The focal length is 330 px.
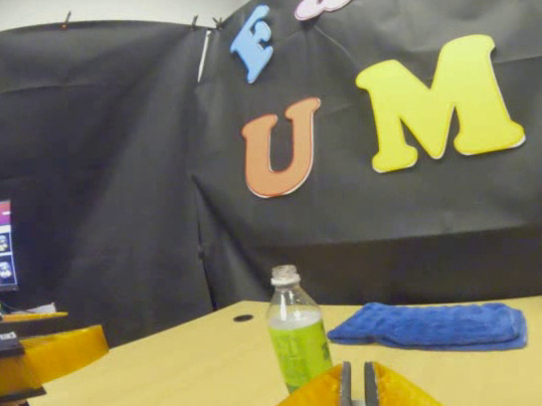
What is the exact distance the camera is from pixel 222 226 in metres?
1.192

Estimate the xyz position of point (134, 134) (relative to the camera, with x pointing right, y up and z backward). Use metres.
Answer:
(-0.532, 0.306, -1.172)

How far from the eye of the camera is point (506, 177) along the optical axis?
520 mm

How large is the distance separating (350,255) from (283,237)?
0.233 m

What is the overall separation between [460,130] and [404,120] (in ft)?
0.448

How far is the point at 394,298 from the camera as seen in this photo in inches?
28.26

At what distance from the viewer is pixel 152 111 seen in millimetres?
1220

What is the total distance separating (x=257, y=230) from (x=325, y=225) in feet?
0.862

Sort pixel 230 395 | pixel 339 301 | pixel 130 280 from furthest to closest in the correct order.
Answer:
pixel 130 280 → pixel 339 301 → pixel 230 395

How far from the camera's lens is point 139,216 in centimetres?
114.1

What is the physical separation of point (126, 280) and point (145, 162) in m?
0.484

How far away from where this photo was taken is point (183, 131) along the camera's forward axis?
1.285m

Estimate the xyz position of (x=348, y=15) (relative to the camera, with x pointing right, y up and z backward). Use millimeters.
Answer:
(184, 643, -829)

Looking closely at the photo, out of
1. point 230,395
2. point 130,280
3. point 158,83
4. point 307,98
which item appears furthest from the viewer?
point 158,83

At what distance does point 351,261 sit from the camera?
794 mm

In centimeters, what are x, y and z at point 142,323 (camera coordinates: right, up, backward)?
(-49.5, -46.3, -107.5)

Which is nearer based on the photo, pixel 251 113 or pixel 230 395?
pixel 230 395

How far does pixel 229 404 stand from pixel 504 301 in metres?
0.572

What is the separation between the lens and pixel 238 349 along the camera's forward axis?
61.2 cm

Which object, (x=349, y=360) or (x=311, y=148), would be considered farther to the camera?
(x=311, y=148)

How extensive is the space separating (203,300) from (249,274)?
27.6cm

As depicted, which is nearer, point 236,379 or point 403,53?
point 236,379

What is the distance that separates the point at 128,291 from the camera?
107.5 cm
